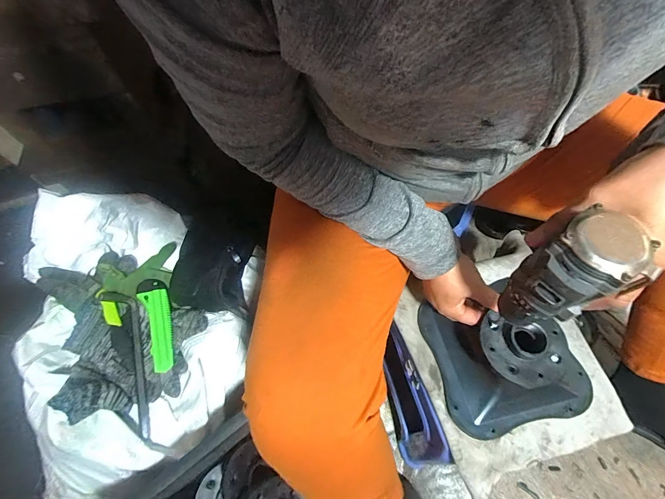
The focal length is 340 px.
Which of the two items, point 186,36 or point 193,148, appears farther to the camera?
point 193,148

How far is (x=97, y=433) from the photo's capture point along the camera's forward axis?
46.9 centimetres

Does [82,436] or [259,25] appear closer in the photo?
[259,25]

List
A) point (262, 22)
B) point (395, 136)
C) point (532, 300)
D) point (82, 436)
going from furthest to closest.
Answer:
1. point (82, 436)
2. point (532, 300)
3. point (395, 136)
4. point (262, 22)

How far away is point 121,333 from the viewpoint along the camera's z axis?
20.43 inches

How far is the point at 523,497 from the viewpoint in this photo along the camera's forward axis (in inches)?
23.46

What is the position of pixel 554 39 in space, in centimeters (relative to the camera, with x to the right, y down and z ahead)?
(9.5, -8.9, 14.3)

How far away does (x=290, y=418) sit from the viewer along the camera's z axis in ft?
0.941

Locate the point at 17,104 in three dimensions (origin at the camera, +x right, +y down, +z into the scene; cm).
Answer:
(-39.0, -17.9, 41.7)

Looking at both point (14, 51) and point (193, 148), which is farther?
point (193, 148)

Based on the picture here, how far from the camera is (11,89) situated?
40.5 centimetres

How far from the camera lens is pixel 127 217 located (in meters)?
0.537

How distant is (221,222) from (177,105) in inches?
8.00

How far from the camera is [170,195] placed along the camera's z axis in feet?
1.874

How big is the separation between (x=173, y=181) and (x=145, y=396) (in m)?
0.340

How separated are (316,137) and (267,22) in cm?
15.9

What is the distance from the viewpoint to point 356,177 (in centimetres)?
33.7

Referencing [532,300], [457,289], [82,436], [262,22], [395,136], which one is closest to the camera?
[262,22]

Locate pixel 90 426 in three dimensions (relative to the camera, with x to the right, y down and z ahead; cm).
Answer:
(-33.8, 24.8, 47.0)

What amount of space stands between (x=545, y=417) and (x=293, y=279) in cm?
35.9

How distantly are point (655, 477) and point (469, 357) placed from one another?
1.637 feet

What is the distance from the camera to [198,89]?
226 millimetres

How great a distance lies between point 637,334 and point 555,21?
61.1 centimetres
